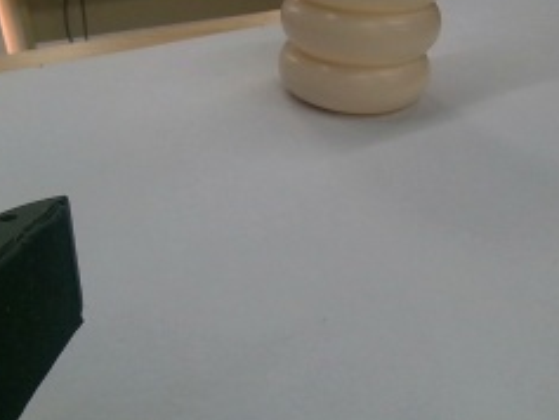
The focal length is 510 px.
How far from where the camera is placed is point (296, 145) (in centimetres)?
30.1

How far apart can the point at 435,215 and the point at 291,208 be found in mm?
70

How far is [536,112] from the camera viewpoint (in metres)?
0.351

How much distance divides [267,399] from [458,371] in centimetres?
6.7

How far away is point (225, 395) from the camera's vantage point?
16.7 centimetres

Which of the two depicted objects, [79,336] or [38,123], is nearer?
[79,336]

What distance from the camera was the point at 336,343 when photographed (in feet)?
0.610

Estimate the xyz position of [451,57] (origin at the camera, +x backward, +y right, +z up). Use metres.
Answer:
(-0.431, 0.145, 0.129)

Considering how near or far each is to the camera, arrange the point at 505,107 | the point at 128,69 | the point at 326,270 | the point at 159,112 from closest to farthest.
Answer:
the point at 326,270, the point at 159,112, the point at 505,107, the point at 128,69

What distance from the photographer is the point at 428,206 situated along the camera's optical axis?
0.256 metres

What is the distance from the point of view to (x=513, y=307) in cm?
20.3

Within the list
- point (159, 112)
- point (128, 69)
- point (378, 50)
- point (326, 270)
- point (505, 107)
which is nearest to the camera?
point (326, 270)

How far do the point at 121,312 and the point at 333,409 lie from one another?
8.6 centimetres

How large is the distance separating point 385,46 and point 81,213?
0.194 metres

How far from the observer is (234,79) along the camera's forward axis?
0.376 metres

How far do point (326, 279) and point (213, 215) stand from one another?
0.213ft

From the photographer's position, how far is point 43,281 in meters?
0.080

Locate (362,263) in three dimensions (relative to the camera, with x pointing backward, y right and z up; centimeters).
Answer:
(-22.1, 3.6, -2.3)

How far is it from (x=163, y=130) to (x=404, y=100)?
0.153 m

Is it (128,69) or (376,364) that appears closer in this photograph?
(376,364)

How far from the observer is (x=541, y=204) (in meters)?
0.263

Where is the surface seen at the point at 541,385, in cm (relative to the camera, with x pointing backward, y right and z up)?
(-17.5, 8.9, -6.0)

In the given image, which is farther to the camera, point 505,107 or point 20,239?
point 505,107
